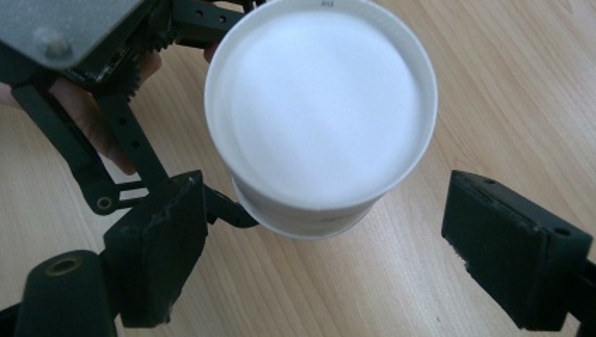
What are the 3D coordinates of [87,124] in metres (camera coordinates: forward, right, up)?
(0.122, -0.084, 0.018)

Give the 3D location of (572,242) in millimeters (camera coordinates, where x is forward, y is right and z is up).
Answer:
(60, 55, -15)

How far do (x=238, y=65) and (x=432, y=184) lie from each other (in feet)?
0.694

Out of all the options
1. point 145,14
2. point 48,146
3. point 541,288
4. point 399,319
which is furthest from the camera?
point 48,146

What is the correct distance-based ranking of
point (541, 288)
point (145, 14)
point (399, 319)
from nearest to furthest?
point (541, 288) → point (145, 14) → point (399, 319)

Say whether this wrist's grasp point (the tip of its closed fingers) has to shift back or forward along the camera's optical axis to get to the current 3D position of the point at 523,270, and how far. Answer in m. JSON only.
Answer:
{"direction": "back", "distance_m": 0.045}

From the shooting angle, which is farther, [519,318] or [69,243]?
[69,243]

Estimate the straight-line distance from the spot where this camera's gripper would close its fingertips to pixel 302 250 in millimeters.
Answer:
141

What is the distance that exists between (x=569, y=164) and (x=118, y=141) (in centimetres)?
32.4

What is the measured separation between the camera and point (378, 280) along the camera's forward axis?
0.776 ft

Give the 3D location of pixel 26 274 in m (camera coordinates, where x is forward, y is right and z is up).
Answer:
(0.241, -0.215, -0.084)

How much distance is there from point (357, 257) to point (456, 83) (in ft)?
0.565

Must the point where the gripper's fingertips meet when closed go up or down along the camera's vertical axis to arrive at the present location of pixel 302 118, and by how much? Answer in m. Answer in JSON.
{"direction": "up", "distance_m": 0.020}

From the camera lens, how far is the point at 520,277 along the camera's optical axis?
6.8 centimetres

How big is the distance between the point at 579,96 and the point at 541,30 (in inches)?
2.66

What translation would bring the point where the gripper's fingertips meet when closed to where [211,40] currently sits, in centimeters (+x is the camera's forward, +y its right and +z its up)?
(2.7, -4.8, 6.5)

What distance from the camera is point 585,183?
9.78 inches

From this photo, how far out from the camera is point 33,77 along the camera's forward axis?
106mm

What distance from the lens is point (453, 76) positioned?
0.266 m

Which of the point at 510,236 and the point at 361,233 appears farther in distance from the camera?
the point at 361,233

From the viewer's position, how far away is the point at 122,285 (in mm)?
63

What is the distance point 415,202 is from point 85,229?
0.881 ft

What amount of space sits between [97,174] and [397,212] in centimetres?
20.6

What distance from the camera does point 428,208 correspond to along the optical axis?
0.808 feet

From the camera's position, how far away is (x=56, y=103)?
114 millimetres

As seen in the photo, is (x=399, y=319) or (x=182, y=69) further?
(x=182, y=69)

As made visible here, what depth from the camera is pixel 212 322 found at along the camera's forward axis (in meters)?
0.232
